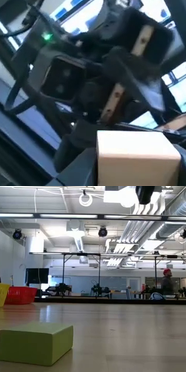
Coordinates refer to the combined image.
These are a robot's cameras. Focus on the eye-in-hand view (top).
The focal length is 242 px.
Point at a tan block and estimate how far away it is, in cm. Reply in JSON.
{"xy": [135, 176], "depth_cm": 9.0}
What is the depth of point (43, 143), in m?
2.92
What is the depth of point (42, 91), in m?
0.24
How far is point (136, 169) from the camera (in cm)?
8.9
